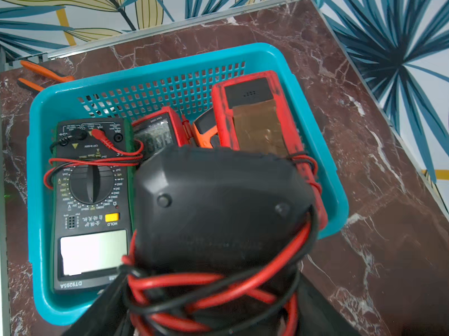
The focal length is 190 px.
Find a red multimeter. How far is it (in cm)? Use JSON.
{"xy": [252, 112], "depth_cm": 22.2}
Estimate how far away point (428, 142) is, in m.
0.351
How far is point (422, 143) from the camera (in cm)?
36.1
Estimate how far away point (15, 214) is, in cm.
30.7
